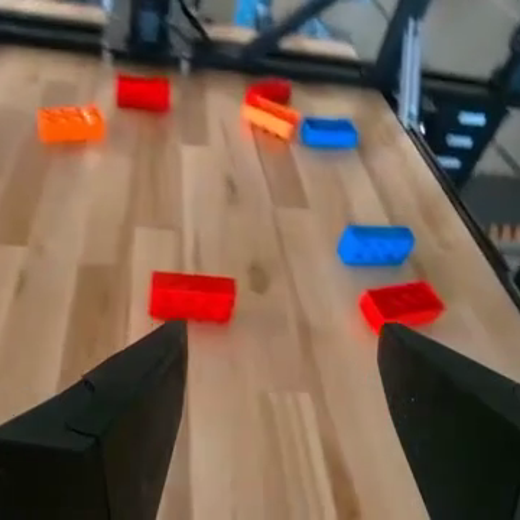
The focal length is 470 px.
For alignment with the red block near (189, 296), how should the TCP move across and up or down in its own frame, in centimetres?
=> 5.4 cm to the left, 8.5 cm down.
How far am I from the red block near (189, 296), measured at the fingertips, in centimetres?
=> 24.1 cm.
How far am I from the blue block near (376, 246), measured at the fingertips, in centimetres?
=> 33.7 cm.
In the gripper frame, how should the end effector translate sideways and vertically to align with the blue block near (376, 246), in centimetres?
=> 10.5 cm to the right, 7.5 cm down.
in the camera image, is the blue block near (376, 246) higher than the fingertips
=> Yes.
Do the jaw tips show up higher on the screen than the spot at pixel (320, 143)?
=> No.
